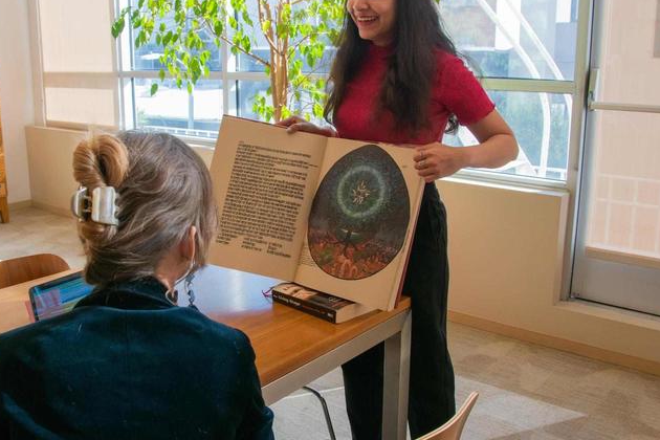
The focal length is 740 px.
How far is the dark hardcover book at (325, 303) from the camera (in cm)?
155.7
